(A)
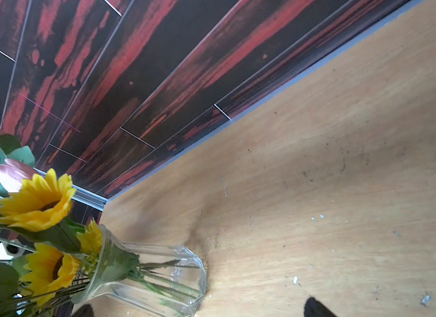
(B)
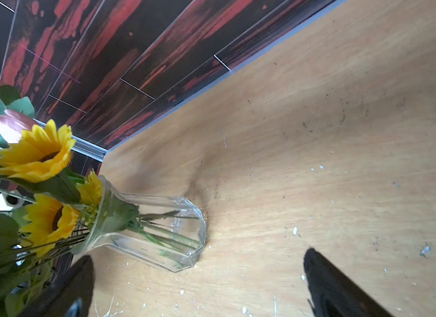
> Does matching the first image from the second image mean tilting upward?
Yes.
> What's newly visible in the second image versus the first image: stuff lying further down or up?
Down.
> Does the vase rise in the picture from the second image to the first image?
No.
